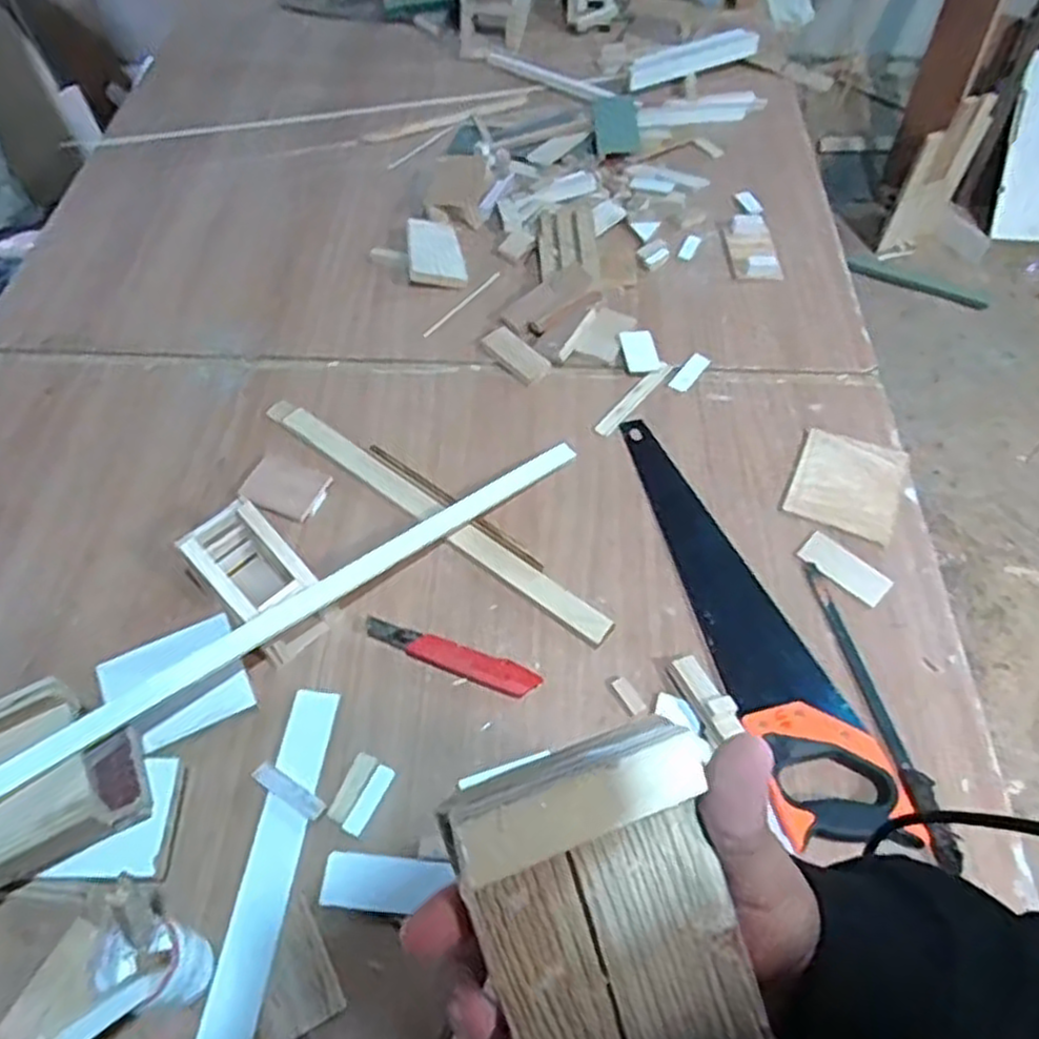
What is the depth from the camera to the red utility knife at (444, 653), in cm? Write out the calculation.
Edge pixels: (366, 625), (537, 687)
Physical size parallel to the image plane ≈ 18.2 cm
Size in the image = √((537 - 366)² + (687 - 625)²) = 182 px
Focal length ≈ 780 px
Distance from the camera = focal length · physical size / size in the image = 780 · 18.2 / 182 = 78.0 cm
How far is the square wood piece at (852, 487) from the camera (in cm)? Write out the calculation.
Edge pixels: (795, 466), (899, 502)
Physical size parallel to the image plane ≈ 12.8 cm
Size in the image = √((899 - 795)² + (502 - 466)²) = 110 px
Distance from the camera = focal length · physical size / size in the image = 780 · 12.8 / 110 = 90.8 cm
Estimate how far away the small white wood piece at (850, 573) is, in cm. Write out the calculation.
Edge pixels: (805, 541), (885, 596)
Physical size parallel to the image plane ≈ 10.4 cm
Size in the image = √((885 - 805)² + (596 - 541)²) = 97 px
Distance from the camera = focal length · physical size / size in the image = 780 · 10.4 / 97 = 83.6 cm
